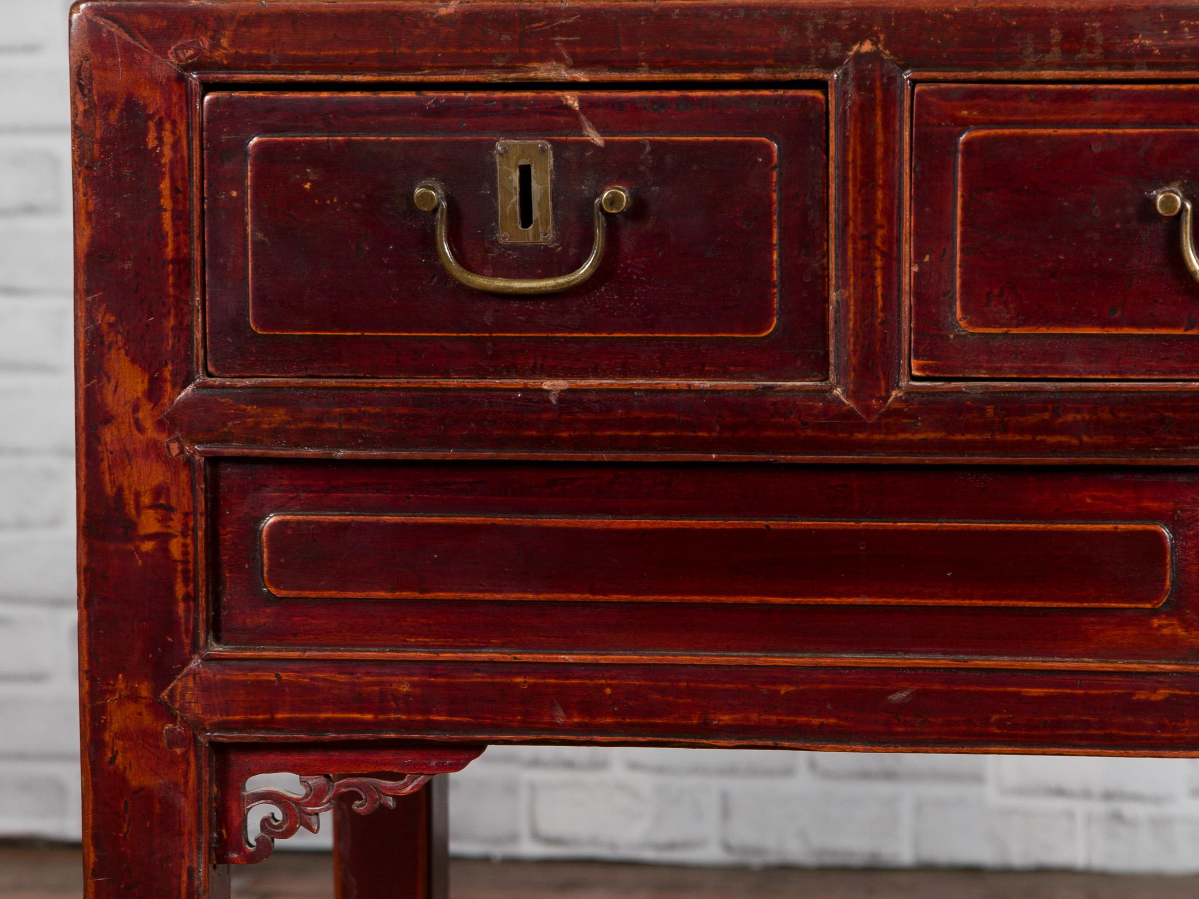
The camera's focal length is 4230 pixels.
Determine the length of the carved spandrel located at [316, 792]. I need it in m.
About 0.14 m
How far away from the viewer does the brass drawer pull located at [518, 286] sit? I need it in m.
About 2.08 m
